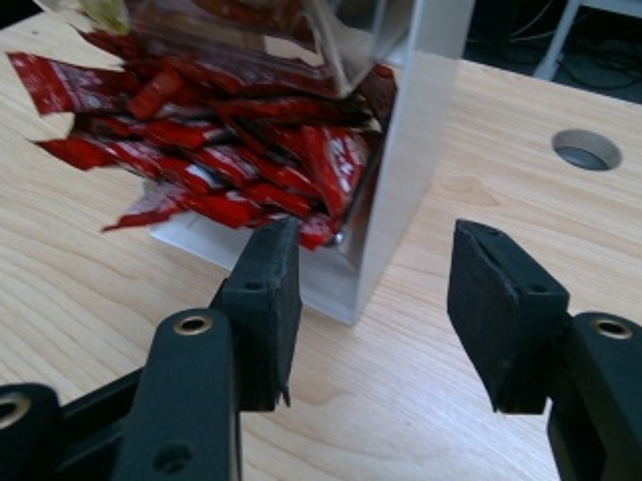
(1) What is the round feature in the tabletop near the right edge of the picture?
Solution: A round hole in the table
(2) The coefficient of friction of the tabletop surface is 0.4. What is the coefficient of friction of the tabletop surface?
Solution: The tabletop surface has a coefficient of friction of 0.4.
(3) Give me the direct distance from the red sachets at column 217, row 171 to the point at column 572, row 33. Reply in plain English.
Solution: Somewhere around 2.105 m.
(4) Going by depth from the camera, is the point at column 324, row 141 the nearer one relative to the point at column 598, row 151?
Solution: yes
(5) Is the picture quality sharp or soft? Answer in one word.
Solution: Soft
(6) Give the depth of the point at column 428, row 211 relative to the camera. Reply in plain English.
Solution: The depth is 0.277 m.
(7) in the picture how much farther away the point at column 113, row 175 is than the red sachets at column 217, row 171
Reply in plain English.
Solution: I'd say 0.148 m.
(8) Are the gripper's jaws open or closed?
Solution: The gripper's jaws are open.
